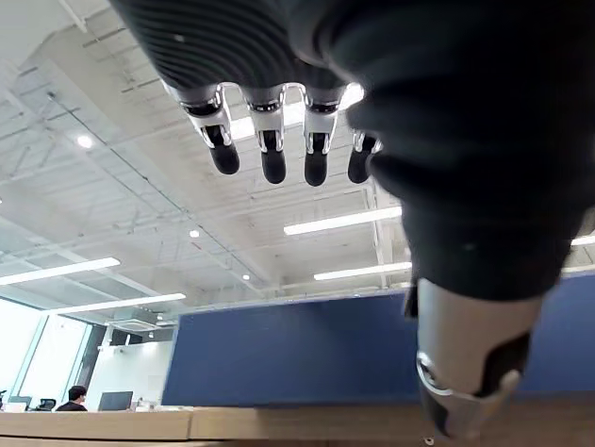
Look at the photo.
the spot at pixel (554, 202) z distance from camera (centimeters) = 4.4
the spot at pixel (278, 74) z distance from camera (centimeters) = 8.5
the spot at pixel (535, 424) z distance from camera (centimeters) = 16.4
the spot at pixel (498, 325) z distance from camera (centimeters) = 5.9
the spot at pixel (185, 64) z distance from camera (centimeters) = 8.2
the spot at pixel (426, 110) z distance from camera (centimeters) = 4.6
